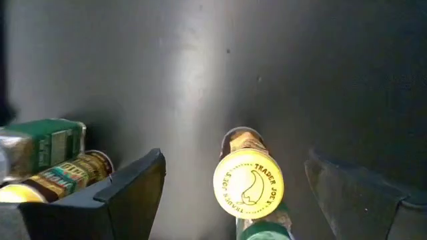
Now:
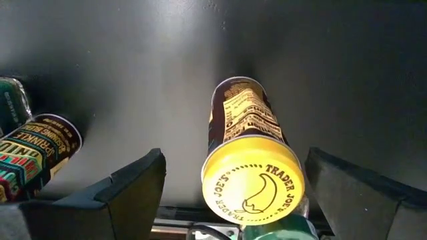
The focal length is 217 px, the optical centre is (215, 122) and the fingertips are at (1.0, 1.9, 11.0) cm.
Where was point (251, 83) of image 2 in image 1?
[251, 131]
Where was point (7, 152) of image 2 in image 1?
[67, 170]
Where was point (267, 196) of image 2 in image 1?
[257, 189]
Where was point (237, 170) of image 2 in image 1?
[236, 168]
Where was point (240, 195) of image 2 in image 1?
[239, 188]
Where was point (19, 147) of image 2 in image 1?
[75, 168]
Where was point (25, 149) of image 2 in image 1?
[79, 170]
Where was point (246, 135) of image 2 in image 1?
[243, 149]
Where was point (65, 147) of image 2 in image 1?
[102, 175]
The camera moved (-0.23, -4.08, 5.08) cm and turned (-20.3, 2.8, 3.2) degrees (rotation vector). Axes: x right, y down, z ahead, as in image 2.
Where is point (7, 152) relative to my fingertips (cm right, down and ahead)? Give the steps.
Match in image 1: (67, 170)
Lens distortion: small
Corrected for the turn = (67, 170) rotated by (20.3, -2.8, -3.2) degrees = (55, 101)
Shift in y = 101 − 152 = -51 px
Pixels from centre = 101 − 122 = -21 px
Depth = (focal length × move down − pixels from centre × move ahead) / shift = (217 × (-4.08) − (-21) × 5.08) / (-51) = (-885.36 − (-106.68)) / (-51) = -778.68 / (-51) = 15.3 cm
Right of the camera ≈ -14.9 cm
Down from the camera ≈ 2.2 cm
From the fingertips = (right, down, depth) − fingertips = (-14.9, 2.2, 15.3) − (1.0, 1.9, 11.0) = (-15.9, 0.3, 4.3) cm
Would closing now pinch that exact spot? no
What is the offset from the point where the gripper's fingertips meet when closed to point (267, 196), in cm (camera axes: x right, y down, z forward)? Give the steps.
Match in image 1: (257, 189)
Lens distortion: small
Corrected for the turn = (257, 189) rotated by (20.3, -2.8, -3.2) degrees = (246, 108)
Shift in y = 108 − 196 = -88 px
Pixels from centre = 108 − 122 = -14 px
Depth = (focal length × move down − pixels from centre × move ahead) / shift = (217 × (-4.08) − (-14) × 5.08) / (-88) = (-885.36 − (-71.12)) / (-88) = -814.24 / (-88) = 9.3 cm
Right of the camera = (x − centre x) × depth / focal length = (267 − 215) × 9.3 / 217 = 2.2 cm
Down from the camera = (y − centre y) × depth / focal length = (196 − 122) × 9.3 / 217 = 3.2 cm
From the fingertips = (right, down, depth) − fingertips = (2.2, 3.2, 9.3) − (1.0, 1.9, 11.0) = (1.2, 1.3, -1.7) cm
Would closing now pinch that exact spot? yes
